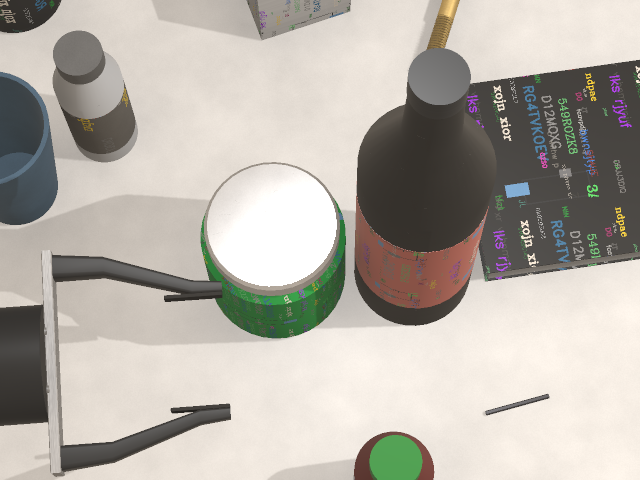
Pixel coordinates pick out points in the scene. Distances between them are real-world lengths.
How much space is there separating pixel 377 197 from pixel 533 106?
24.4 centimetres

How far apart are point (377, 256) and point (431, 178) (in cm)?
11.3

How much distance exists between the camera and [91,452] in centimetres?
91.7

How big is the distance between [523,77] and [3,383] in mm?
405

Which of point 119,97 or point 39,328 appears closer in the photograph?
point 39,328

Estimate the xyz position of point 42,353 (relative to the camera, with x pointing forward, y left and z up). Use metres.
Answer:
(0.913, 0.158, -0.065)

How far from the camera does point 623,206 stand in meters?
1.040

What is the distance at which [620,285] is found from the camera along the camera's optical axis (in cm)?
104.1

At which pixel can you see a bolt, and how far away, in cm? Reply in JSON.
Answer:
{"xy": [443, 24], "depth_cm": 108.8}

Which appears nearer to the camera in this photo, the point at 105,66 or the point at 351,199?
the point at 105,66

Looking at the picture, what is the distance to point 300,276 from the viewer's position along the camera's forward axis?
3.082 feet

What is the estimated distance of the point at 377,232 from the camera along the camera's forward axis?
89.3 centimetres

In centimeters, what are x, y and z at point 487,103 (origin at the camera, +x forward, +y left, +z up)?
(106.5, -11.2, 9.1)

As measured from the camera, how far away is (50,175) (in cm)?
101.9

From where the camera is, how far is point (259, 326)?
1.004 metres

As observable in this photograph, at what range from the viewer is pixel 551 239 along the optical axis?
103.3 centimetres

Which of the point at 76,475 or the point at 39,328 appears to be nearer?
the point at 39,328

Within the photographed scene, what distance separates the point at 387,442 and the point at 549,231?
0.205 m
